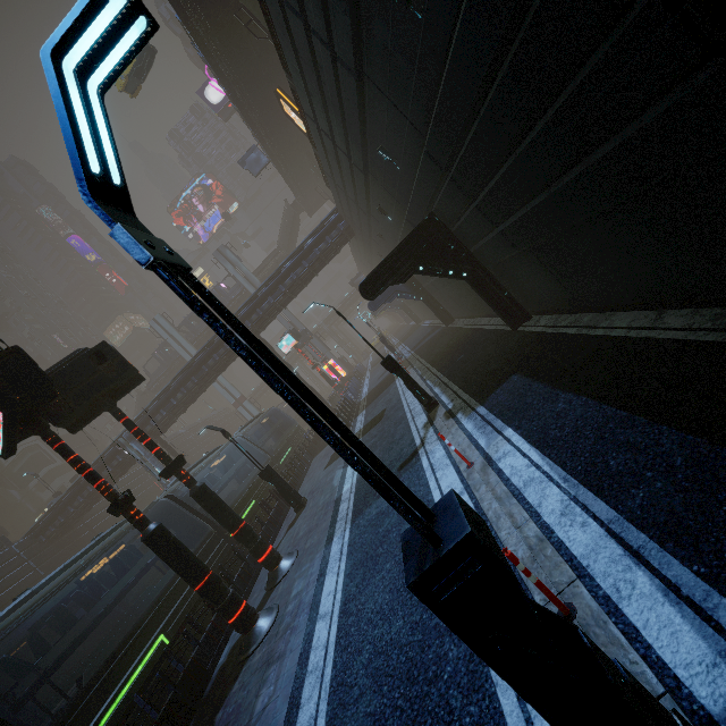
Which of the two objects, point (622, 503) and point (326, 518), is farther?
point (326, 518)

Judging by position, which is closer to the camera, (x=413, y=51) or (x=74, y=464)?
(x=413, y=51)

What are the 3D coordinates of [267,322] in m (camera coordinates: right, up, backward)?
(-8.15, 3.43, -30.88)

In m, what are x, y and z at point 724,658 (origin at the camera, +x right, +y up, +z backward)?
(2.69, -2.20, -2.71)

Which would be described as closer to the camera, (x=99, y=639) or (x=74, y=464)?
(x=74, y=464)

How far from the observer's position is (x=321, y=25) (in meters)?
8.48

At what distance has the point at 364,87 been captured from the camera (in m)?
9.68

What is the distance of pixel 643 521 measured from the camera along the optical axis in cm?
397

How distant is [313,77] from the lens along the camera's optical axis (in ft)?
37.1

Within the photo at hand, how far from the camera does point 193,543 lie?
15453mm

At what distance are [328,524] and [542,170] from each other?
36.6 feet

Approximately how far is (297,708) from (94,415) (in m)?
10.3

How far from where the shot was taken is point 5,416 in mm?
7996

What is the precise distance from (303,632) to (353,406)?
2021 centimetres

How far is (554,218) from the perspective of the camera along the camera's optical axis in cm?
716

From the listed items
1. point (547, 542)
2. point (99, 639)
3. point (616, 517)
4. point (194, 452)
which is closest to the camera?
point (616, 517)

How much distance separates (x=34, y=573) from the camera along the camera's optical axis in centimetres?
3069

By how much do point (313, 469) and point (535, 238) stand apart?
17.8 m

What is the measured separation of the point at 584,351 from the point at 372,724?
7470 mm

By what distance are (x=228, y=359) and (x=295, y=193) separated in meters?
29.8

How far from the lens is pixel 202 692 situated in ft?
30.2

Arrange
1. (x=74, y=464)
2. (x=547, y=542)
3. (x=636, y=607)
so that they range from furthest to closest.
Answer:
1. (x=74, y=464)
2. (x=547, y=542)
3. (x=636, y=607)

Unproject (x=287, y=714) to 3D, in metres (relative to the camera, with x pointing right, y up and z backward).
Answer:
(-1.26, -5.87, -6.07)
